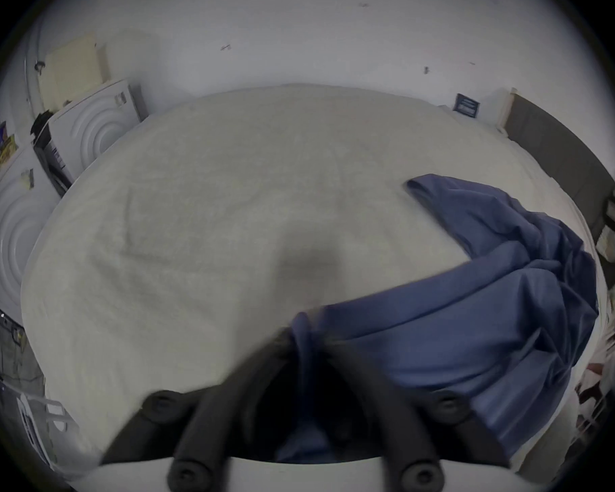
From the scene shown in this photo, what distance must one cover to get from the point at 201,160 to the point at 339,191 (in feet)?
0.673

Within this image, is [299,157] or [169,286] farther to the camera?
[299,157]

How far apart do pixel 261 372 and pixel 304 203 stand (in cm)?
14.8

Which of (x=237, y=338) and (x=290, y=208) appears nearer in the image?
(x=237, y=338)

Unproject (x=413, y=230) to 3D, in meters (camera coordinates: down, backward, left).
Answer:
(-0.015, -0.163, -0.099)

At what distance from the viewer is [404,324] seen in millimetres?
115

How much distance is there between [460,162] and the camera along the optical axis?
0.250 m

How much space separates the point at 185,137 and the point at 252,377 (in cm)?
43.0

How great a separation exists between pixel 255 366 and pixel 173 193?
22.7 cm

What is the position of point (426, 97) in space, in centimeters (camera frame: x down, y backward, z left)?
(-77.1, -67.4, -62.5)

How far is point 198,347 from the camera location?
0.352 feet

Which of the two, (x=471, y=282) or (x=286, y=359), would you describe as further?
(x=471, y=282)

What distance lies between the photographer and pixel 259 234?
0.160 meters

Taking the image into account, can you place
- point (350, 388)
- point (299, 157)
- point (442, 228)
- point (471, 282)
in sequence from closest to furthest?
1. point (350, 388)
2. point (471, 282)
3. point (442, 228)
4. point (299, 157)

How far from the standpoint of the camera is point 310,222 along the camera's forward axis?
0.167 metres

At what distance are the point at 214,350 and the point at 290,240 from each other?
3.98 inches

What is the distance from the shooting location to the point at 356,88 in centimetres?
62.1

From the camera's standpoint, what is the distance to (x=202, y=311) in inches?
4.80

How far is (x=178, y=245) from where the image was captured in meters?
0.155

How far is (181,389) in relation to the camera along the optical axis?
0.288ft

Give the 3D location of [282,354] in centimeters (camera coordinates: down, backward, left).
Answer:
(5.0, -7.9, 1.1)

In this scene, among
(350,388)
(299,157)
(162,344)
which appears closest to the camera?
(350,388)

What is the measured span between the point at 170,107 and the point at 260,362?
137.4 cm
